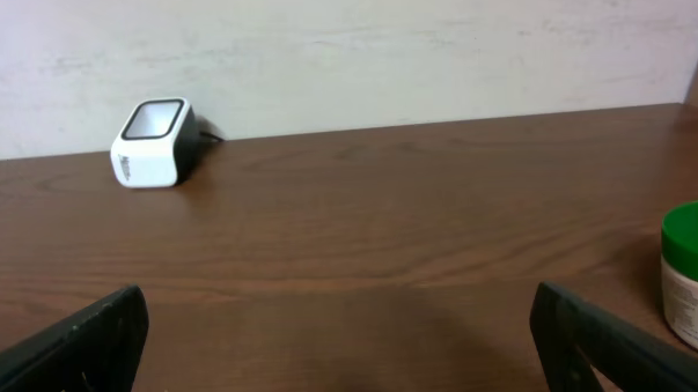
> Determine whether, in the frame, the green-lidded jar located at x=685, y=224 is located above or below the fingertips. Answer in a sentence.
The green-lidded jar located at x=685, y=224 appears above the fingertips in the frame.
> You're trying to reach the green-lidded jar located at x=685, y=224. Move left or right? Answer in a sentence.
I'd say right.
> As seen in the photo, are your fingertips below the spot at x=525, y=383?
No.
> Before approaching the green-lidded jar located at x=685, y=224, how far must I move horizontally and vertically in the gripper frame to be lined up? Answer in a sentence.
Go 22.5 cm to the right and 5.4 cm down.
